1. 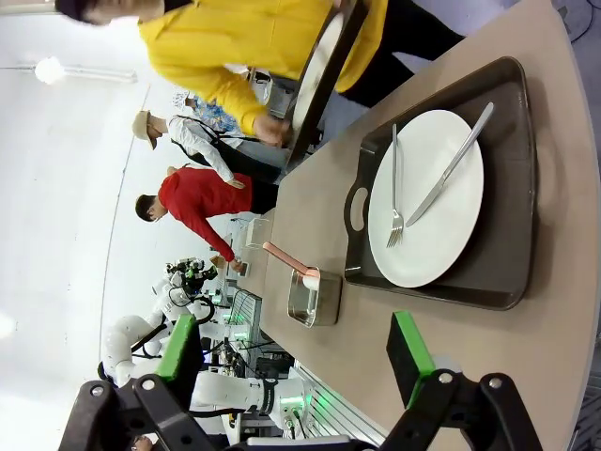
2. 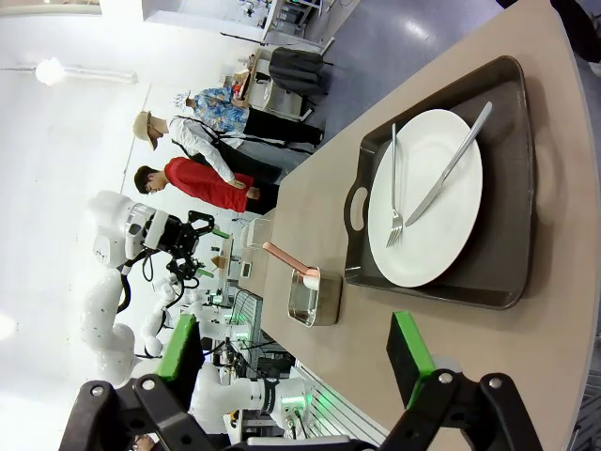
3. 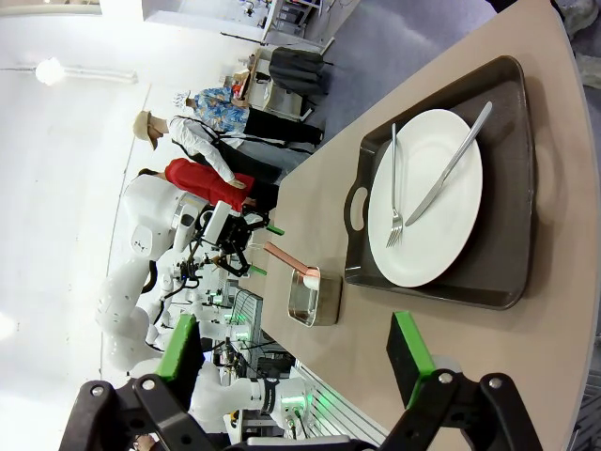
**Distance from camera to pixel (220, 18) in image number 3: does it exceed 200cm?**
yes

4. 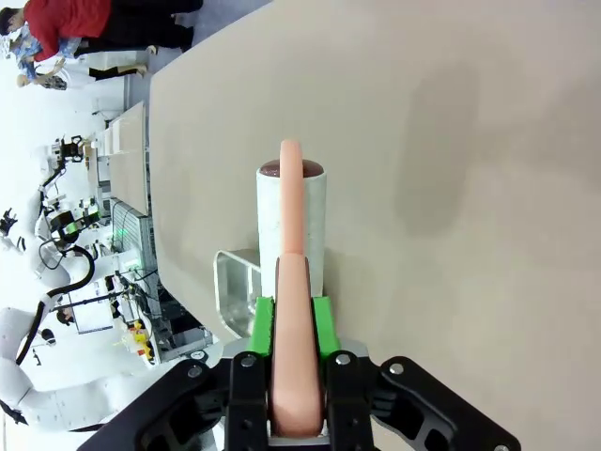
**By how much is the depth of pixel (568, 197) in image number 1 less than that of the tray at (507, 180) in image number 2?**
7.8cm

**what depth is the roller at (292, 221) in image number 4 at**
16.5cm

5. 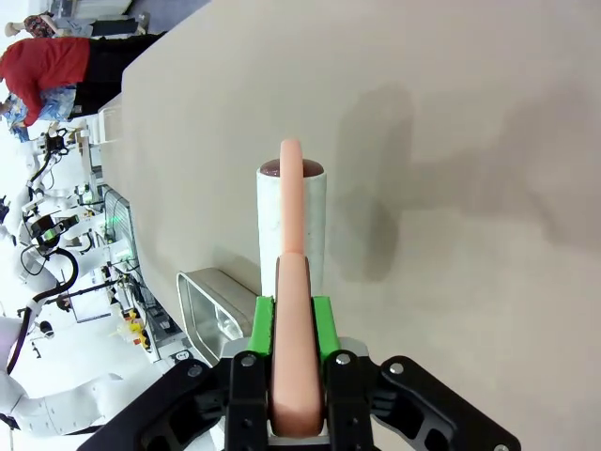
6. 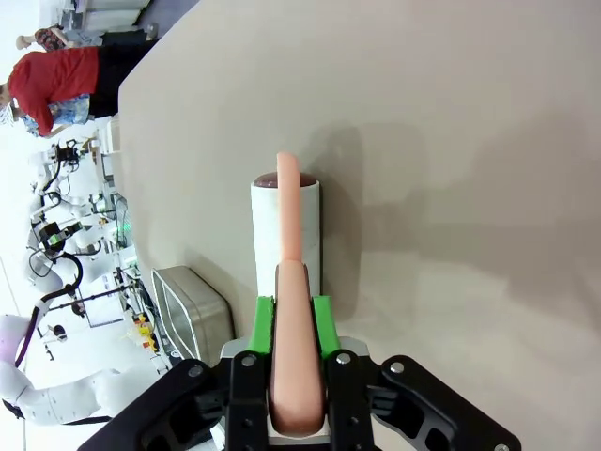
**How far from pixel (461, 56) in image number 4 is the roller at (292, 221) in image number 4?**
20.8cm

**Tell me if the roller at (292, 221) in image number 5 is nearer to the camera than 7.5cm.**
no

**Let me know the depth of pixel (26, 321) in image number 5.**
72.1cm

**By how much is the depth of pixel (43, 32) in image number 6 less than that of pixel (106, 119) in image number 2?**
121.1cm

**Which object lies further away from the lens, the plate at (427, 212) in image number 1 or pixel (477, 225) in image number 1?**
the plate at (427, 212) in image number 1

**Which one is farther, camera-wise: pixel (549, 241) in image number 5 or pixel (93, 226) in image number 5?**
pixel (93, 226) in image number 5

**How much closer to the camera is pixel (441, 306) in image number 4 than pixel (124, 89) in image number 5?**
42.9cm

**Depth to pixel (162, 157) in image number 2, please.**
399.1cm

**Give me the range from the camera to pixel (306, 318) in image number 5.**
12.4cm

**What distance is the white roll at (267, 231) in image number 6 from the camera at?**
20.2cm

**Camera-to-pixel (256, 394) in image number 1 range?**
103.9cm

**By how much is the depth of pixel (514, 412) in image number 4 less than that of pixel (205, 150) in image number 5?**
19.3cm

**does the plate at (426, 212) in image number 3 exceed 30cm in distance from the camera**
yes

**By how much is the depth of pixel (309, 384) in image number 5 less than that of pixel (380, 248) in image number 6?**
10.4cm

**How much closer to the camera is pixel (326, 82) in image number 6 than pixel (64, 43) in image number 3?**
287.2cm

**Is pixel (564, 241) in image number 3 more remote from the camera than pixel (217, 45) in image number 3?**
no

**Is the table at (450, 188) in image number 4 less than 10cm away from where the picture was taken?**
no

